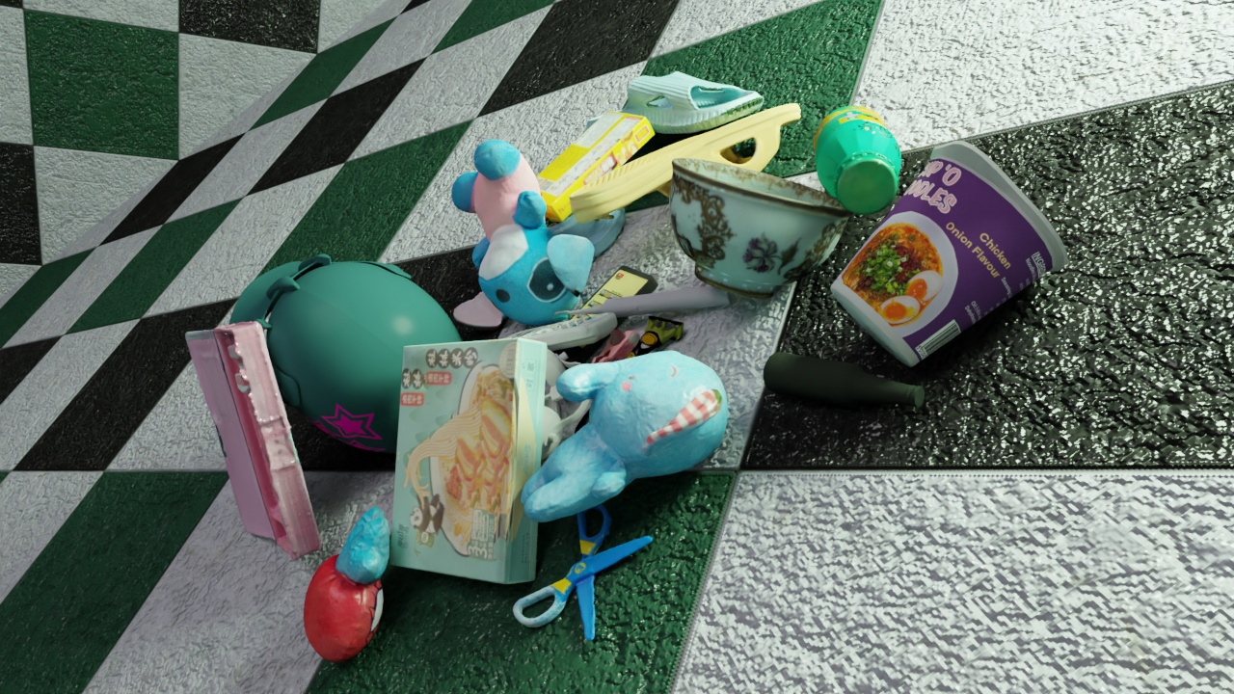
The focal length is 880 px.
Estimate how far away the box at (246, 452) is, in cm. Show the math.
Edge pixels: (227, 325), (293, 558)
Real size ~ 24.5 cm
Size in pixels = sqrt((293 - 227)**2 + (558 - 325)**2) = 242 px
Distance = focal length * real size / size in pixels = 880 * 24.5 / 242 = 89.1 cm
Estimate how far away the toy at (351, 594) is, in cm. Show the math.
Edge pixels: (364, 512), (347, 660)
Real size ~ 12.7 cm
Size in pixels = sqrt((364 - 347)**2 + (660 - 512)**2) = 149 px
Distance = focal length * real size / size in pixels = 880 * 12.7 / 149 = 75.0 cm
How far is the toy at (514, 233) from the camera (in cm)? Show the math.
Edge pixels: (498, 139), (498, 326)
Real size ~ 19.7 cm
Size in pixels = 326 - 139 = 187 px
Distance = focal length * real size / size in pixels = 880 * 19.7 / 187 = 92.7 cm
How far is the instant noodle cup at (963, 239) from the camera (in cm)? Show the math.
Edge pixels: (871, 336), (1019, 188)
Real size ~ 14.8 cm
Size in pixels = sqrt((1019 - 871)**2 + (336 - 188)**2) = 209 px
Distance = focal length * real size / size in pixels = 880 * 14.8 / 209 = 62.3 cm
